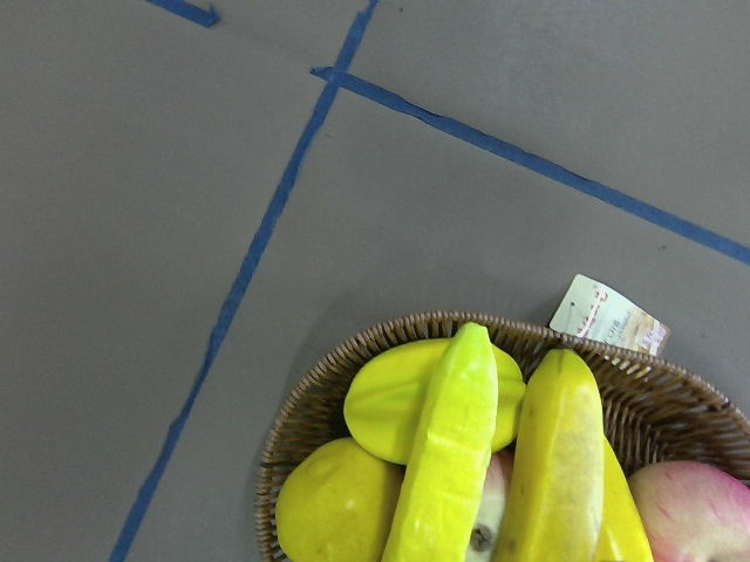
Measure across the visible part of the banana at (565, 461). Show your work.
Real size ≈ 4.1 cm
Endpoints: (516, 452), (602, 468)
Size in the image = sqrt((602 - 516)^2 + (468 - 452)^2) = 87 px
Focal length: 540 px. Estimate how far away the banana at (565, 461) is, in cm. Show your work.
Distance = focal length * real size / size in the image = 540 * 4.1 / 87 = 25.4 cm
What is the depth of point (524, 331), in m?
0.31
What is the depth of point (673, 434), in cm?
34.3
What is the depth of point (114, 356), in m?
0.36
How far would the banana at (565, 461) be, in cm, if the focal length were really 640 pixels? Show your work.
Distance = focal length * real size / size in the image = 640 * 4.1 / 87 = 30.2 cm
